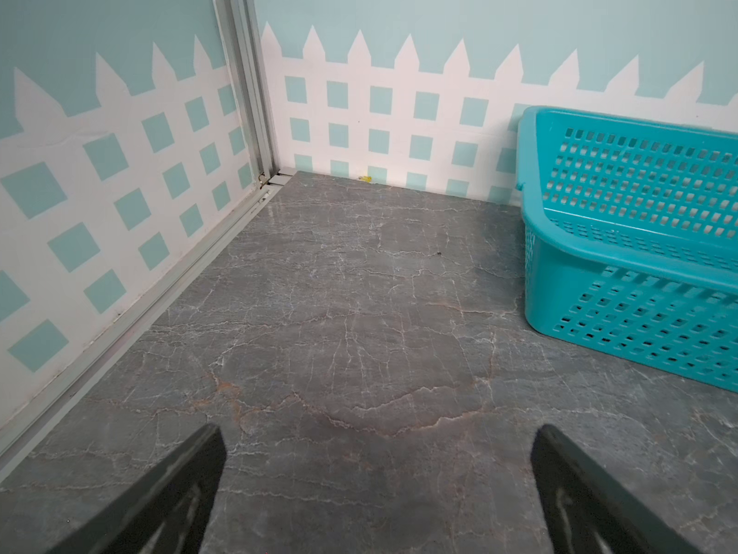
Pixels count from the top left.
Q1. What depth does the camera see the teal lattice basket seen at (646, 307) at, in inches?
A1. about 7.5 inches

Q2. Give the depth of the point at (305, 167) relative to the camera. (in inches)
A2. about 19.1 inches

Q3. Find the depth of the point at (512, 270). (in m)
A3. about 0.308 meters

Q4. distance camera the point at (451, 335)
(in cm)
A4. about 25.2 centimeters

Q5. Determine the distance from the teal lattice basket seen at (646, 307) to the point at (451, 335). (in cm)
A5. about 12.6 centimeters

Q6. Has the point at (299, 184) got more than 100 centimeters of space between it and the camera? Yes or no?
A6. no

